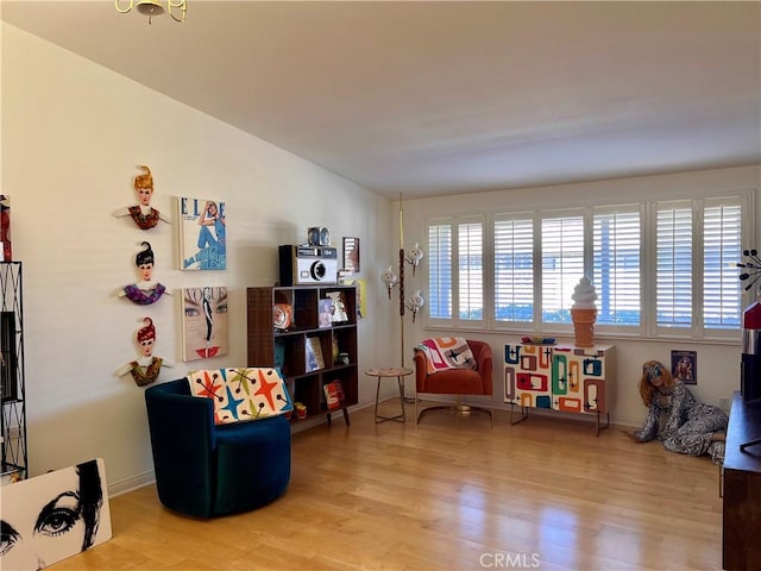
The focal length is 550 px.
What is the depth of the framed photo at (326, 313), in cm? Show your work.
Edges: (325, 298), (325, 328)
True size: about 27.0 cm
Apparent size = 328 - 298 = 30 px
Depth = focal length * true size / apparent size = 550 * 27.0 / 30 = 495.0 cm
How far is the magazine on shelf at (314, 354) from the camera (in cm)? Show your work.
Edges: (312, 337), (314, 371)
True size: about 30.7 cm
Apparent size = sqrt((314 - 312)^2 + (371 - 337)^2) = 34 px
Depth = focal length * true size / apparent size = 550 * 30.7 / 34 = 496.6 cm
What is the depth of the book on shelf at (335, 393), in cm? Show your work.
Edges: (334, 380), (334, 410)
True size: about 28.7 cm
Apparent size = 410 - 380 = 30 px
Depth = focal length * true size / apparent size = 550 * 28.7 / 30 = 526.2 cm
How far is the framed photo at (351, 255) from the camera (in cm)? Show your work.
Edges: (351, 236), (351, 273)
True size: about 37.7 cm
Apparent size = 273 - 236 = 37 px
Depth = focal length * true size / apparent size = 550 * 37.7 / 37 = 560.4 cm
